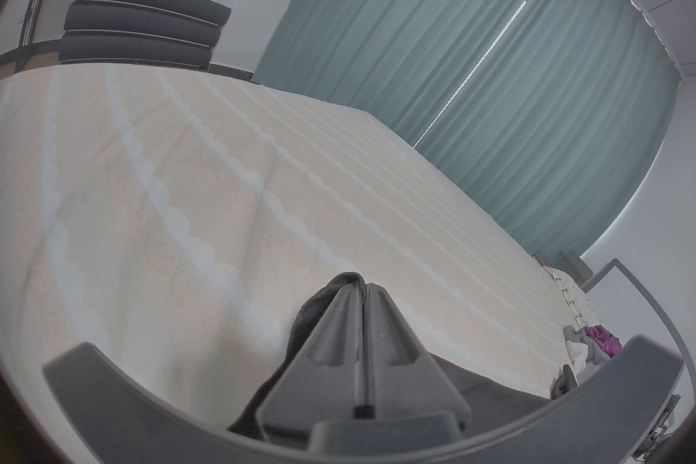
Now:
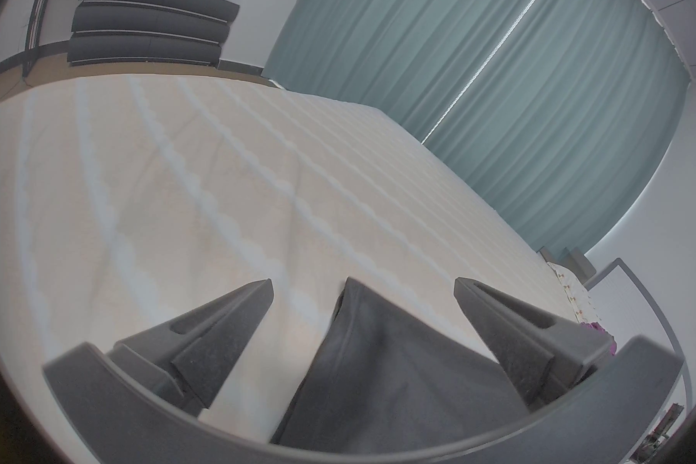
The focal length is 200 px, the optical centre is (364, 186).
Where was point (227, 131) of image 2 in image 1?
[196, 120]
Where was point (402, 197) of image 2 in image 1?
[392, 198]
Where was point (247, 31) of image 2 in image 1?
[238, 36]
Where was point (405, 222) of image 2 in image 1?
[396, 224]
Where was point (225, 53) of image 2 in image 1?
[215, 57]
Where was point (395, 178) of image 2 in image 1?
[385, 178]
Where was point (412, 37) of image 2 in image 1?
[403, 42]
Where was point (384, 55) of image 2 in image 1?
[375, 60]
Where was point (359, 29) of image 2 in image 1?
[349, 34]
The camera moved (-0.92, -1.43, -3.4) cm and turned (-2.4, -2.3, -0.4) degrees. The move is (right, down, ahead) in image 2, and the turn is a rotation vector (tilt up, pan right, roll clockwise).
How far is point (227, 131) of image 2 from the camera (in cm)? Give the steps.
Same point in image 1: (196, 120)
Lens distortion: too large to triangulate
Depth by eye ≈ 21.5 cm
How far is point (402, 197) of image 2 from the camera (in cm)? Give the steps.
Same point in image 1: (392, 198)
Lens distortion: small
Corrected for the turn = (392, 198) rotated by (2.4, 2.3, 0.4) degrees = (400, 190)
Shift in y = 190 - 197 = -7 px, too small to triangulate
Depth by eye ≈ 37.1 cm
